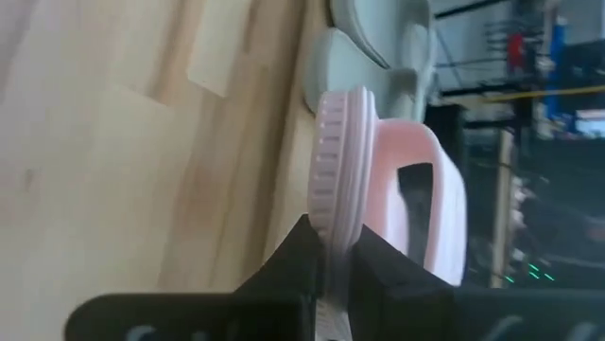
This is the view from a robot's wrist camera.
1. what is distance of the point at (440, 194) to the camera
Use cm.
around 13.2 cm
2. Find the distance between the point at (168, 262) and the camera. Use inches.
around 9.3 in
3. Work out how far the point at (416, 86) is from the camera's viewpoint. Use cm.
around 35.6 cm
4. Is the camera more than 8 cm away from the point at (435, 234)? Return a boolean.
true
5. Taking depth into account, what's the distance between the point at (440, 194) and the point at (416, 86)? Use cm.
around 26.0 cm
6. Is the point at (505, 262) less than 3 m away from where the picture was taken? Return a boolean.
true
